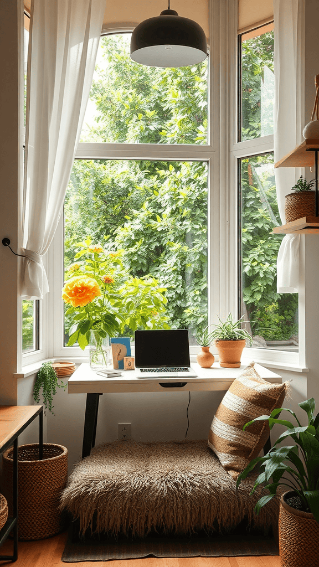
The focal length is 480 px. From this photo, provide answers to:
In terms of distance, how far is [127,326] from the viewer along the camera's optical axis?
10.4ft

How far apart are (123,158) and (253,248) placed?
1.06 meters

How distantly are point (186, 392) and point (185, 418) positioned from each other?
171 mm

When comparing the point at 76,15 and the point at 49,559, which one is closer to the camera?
the point at 49,559

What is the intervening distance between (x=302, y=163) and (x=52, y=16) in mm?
1649

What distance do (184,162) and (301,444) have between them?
205 centimetres

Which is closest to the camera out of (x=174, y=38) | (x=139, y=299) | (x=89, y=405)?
(x=174, y=38)

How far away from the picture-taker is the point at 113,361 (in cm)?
282

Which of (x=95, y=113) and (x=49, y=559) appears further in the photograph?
(x=95, y=113)

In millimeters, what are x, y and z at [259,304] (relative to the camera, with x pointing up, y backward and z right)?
(-135, -3088, 648)

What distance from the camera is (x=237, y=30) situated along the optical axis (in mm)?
3189

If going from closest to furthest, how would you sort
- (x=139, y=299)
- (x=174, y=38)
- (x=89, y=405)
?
(x=174, y=38) < (x=89, y=405) < (x=139, y=299)

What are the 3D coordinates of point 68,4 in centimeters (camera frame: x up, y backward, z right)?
(163, -278, -53)

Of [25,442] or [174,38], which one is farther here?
[25,442]

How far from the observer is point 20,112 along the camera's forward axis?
266 centimetres

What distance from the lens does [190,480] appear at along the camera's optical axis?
2268mm

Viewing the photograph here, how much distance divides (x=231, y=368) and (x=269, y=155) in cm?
137

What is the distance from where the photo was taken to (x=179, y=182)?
3260mm

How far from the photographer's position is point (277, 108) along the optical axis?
2.78 meters

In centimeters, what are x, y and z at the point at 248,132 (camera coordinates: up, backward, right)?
(100, -316, 59)

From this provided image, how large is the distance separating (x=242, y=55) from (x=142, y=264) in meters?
1.56

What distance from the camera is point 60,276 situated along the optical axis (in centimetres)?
317

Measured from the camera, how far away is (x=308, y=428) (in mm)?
1893
